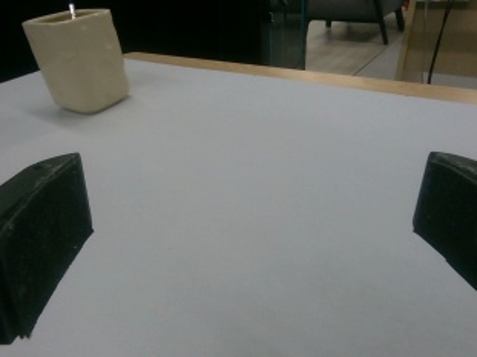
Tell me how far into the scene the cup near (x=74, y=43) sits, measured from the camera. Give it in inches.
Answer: 14.4 inches
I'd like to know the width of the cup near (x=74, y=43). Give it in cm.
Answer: 9.9 centimetres
